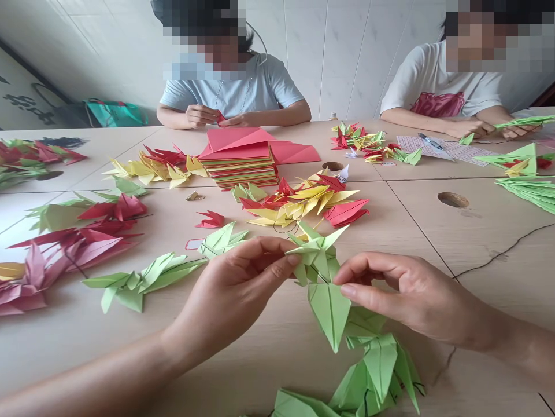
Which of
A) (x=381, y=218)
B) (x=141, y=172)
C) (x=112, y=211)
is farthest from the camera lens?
(x=141, y=172)

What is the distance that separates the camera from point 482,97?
0.60 m

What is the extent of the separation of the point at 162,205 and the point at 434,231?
506 millimetres

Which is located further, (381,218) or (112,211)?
(112,211)

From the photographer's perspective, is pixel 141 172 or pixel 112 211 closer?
pixel 112 211

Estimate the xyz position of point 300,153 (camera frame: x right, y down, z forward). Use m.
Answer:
(0.068, -0.210, 0.521)

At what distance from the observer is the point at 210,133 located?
421 mm

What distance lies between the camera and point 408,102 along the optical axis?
2.324 feet

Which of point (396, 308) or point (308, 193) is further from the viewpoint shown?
point (308, 193)

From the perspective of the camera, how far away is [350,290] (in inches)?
5.59

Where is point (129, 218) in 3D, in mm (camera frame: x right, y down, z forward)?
(-271, 24, 371)

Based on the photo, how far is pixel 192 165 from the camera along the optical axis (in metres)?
0.47

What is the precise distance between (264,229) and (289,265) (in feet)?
0.49

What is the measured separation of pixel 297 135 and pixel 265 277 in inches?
24.60

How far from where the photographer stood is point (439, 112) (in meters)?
0.73

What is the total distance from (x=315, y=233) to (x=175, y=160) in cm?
47.8

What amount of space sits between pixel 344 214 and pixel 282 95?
2.342ft

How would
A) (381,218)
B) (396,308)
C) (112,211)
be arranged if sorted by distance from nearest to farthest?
1. (396,308)
2. (381,218)
3. (112,211)

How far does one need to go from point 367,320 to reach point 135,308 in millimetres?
269

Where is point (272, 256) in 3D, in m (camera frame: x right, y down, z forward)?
(-0.004, 0.064, 0.185)

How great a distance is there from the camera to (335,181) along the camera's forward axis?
1.172 feet

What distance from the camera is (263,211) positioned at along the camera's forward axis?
31.4 centimetres

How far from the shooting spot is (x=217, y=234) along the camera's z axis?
277mm
